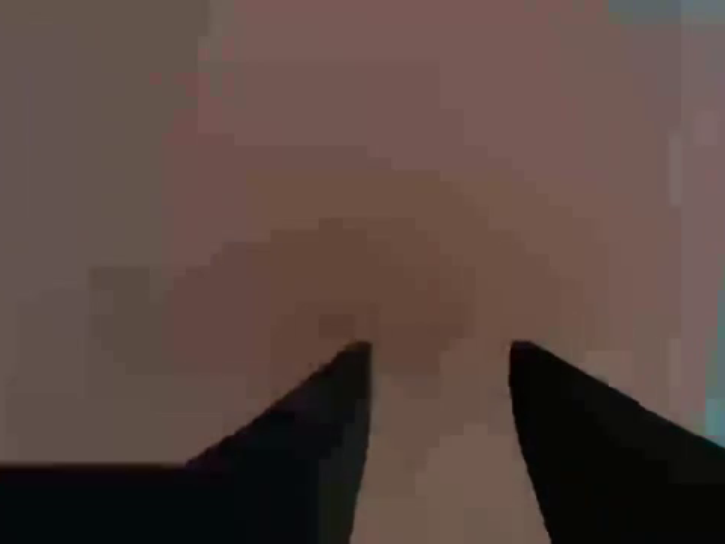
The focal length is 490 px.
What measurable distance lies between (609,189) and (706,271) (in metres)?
0.040

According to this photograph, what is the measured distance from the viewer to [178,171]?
0.374ft

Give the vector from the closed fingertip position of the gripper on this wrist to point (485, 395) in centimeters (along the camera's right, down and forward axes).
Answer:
(1.7, 1.6, 2.9)

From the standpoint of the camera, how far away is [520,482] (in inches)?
5.80

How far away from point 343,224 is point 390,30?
45 millimetres

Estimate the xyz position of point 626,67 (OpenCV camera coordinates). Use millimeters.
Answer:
(63, -49, 113)

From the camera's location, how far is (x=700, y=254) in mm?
129

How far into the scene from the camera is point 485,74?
0.367 ft

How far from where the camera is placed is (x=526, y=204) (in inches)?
4.78

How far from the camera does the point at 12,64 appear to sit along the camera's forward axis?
106 mm

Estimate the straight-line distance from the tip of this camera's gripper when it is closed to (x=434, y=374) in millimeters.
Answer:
28

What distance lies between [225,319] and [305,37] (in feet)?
0.226

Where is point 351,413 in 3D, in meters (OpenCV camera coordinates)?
(-0.002, 0.021, 0.074)

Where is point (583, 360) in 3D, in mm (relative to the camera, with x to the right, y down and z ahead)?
(63, 25, 136)

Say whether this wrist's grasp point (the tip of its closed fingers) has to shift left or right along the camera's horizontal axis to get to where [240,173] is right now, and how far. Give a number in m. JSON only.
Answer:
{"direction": "left", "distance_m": 0.045}

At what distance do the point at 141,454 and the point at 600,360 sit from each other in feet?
0.426

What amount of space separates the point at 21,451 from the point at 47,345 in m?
0.032

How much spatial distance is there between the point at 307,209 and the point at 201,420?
0.210ft

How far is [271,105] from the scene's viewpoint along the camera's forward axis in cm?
11.1

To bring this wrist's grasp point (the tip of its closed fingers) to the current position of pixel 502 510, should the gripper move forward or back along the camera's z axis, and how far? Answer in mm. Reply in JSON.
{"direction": "forward", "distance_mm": 42}

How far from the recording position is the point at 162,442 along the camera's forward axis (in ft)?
0.441

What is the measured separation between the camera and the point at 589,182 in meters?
0.121
